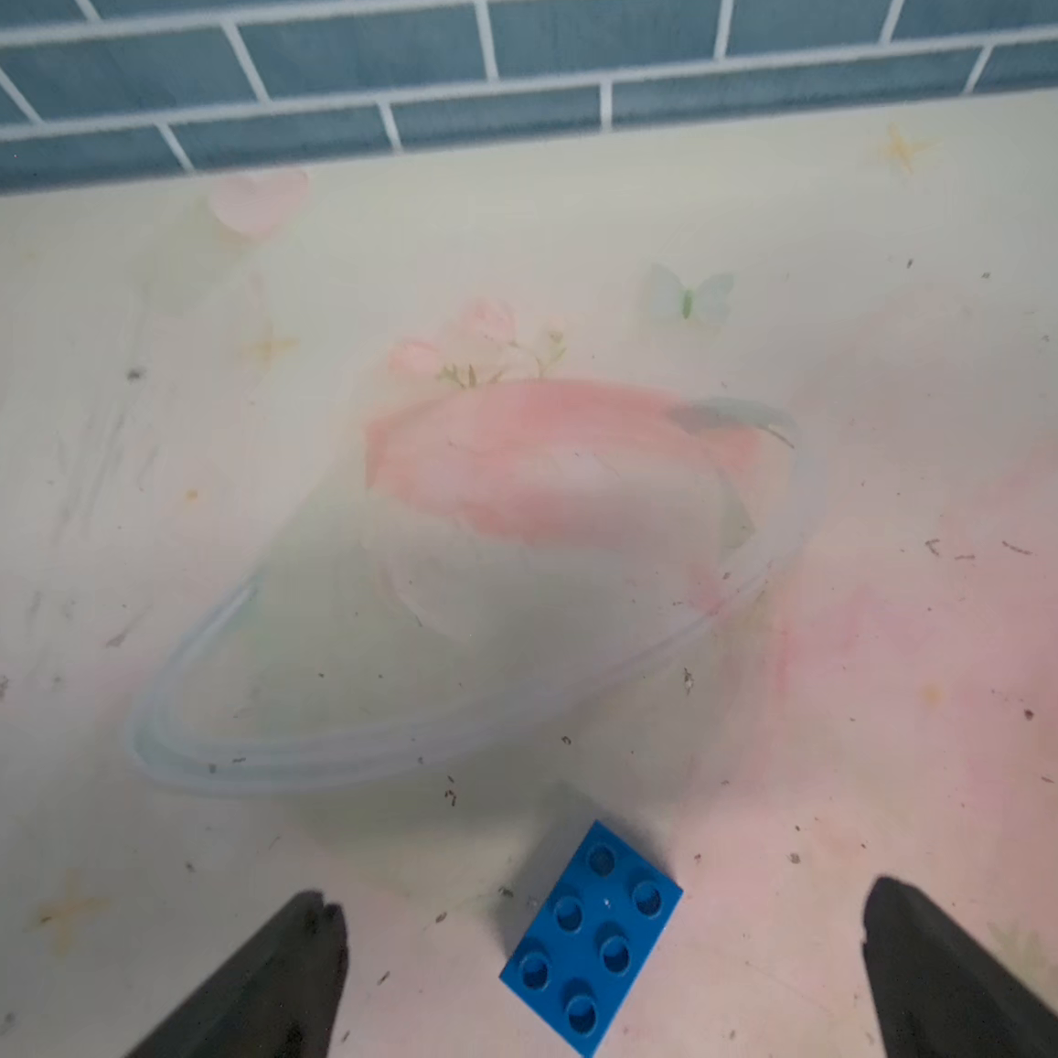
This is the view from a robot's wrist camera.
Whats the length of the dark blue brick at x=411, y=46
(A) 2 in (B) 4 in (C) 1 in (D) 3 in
(B)

